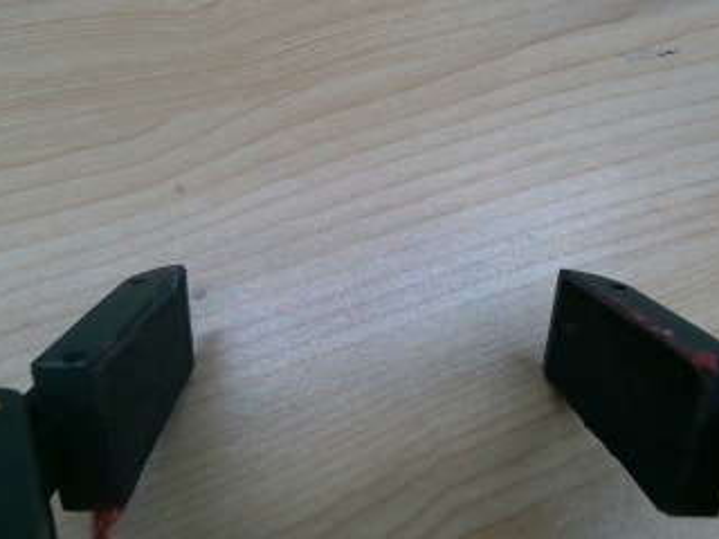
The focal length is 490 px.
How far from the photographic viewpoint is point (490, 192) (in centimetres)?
12.9

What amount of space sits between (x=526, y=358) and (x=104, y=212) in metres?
0.107

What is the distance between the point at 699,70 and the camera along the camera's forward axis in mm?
157

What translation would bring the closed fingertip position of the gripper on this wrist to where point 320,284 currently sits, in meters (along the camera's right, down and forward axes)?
(-0.011, -0.003, 0.001)

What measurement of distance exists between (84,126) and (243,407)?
0.094 m

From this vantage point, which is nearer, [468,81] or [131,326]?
[131,326]

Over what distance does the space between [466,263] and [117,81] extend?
0.114m

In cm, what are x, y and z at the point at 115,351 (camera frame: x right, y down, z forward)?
(-3.1, 1.1, 6.0)

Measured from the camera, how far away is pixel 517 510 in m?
0.093

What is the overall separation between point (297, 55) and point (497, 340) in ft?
0.344

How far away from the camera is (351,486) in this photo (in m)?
0.093

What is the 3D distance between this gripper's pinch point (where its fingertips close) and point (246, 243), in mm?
32

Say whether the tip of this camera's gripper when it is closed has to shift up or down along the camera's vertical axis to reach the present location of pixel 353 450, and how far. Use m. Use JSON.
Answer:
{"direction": "down", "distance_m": 0.030}

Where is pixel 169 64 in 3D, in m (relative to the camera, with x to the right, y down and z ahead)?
(-0.059, -0.063, 0.145)

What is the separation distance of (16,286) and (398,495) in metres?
0.097

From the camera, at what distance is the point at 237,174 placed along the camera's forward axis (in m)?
0.127

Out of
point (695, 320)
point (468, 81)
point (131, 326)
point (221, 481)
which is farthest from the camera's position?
point (468, 81)

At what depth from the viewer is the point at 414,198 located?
0.414ft

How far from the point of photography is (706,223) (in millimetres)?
129

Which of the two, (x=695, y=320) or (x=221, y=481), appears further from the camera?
(x=695, y=320)

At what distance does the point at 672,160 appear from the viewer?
138mm

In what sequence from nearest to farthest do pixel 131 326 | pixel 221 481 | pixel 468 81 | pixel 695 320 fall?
pixel 131 326 < pixel 221 481 < pixel 695 320 < pixel 468 81

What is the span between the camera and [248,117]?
0.448ft

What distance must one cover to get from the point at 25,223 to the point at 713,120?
0.626 ft

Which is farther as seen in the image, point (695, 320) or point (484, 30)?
point (484, 30)

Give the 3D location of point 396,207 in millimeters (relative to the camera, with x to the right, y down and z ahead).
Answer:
(9, -16, 125)

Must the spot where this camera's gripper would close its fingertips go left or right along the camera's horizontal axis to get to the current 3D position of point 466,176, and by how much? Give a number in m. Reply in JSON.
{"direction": "right", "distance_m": 0.027}
